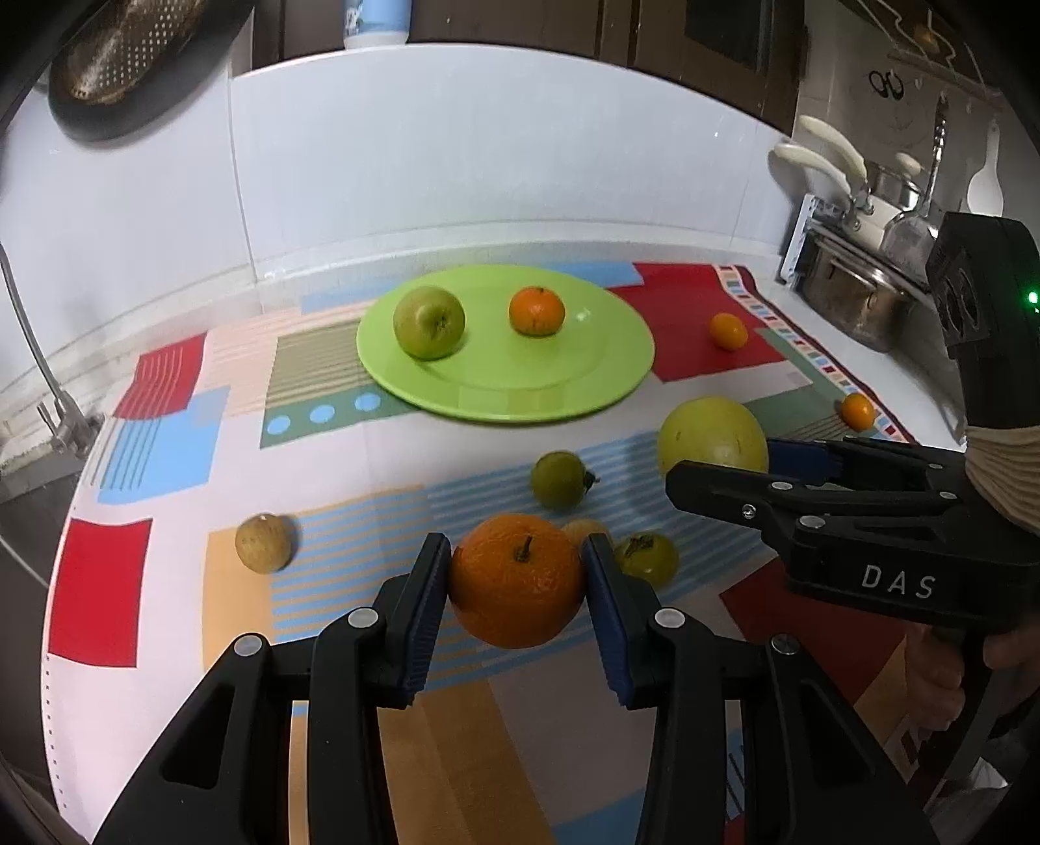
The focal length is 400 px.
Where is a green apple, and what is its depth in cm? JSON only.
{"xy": [428, 315], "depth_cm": 24.3}
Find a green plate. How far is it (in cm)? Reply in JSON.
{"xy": [500, 377], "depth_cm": 26.1}
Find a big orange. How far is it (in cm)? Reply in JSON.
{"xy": [514, 576], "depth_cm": 9.5}
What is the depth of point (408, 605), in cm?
7.9
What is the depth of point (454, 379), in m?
0.256
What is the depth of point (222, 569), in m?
0.153
